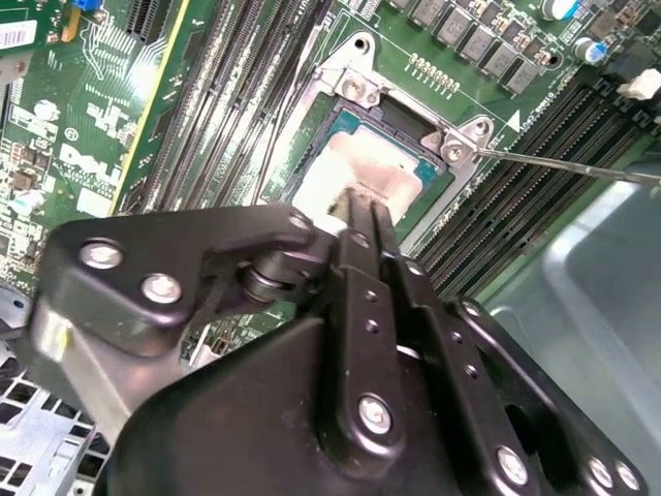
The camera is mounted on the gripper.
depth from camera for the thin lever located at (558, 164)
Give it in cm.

About 12.1 cm

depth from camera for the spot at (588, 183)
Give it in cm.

About 16.8 cm

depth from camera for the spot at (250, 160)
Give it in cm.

About 16.7 cm

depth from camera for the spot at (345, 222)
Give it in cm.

About 14.9 cm

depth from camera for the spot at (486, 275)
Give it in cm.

About 19.6 cm

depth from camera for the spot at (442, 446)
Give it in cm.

About 7.4 cm

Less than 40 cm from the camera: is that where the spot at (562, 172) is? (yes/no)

Yes

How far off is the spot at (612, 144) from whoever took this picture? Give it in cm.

About 15.9 cm

